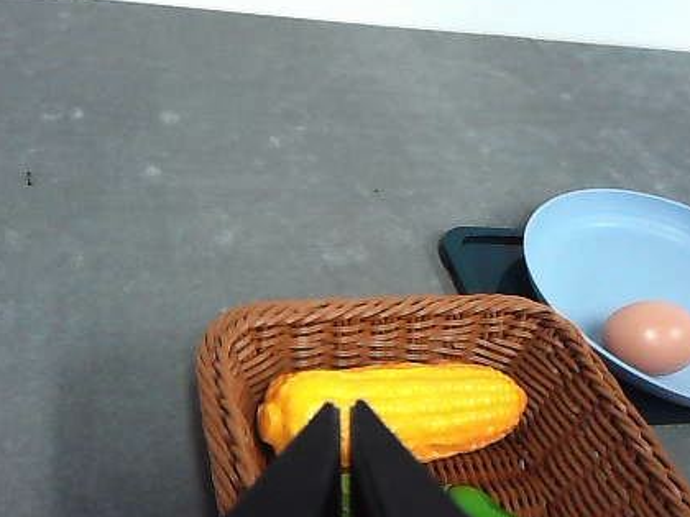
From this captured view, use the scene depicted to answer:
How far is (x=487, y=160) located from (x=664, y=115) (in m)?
0.265

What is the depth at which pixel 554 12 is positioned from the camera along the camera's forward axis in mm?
848

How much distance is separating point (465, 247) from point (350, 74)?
0.254 m

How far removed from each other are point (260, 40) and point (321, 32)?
76mm

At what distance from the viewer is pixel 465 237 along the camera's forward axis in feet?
1.737

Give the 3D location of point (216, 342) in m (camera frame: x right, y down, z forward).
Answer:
(-0.057, 0.037, 0.332)

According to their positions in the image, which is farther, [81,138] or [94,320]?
[81,138]

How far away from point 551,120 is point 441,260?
0.274 meters

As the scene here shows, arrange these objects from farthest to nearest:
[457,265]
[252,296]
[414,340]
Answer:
[457,265] → [252,296] → [414,340]

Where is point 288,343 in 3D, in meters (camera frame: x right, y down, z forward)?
(-0.027, 0.041, 0.362)

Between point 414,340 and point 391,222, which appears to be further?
point 391,222

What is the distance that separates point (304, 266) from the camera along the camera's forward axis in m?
0.482

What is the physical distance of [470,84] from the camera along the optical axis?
2.422 ft

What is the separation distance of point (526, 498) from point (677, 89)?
24.97 inches

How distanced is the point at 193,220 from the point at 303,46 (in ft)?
0.978

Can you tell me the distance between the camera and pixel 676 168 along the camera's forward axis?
0.692 meters

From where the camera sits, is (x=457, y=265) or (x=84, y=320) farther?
(x=457, y=265)

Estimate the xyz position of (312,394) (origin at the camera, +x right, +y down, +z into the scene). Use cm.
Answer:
(-1.4, 5.9, 32.5)

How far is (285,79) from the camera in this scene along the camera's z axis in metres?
0.665

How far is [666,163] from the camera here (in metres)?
0.696

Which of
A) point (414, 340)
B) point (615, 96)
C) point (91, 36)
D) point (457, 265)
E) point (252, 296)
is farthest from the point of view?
point (615, 96)

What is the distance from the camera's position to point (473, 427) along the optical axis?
1.150 ft

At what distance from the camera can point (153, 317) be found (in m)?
0.423
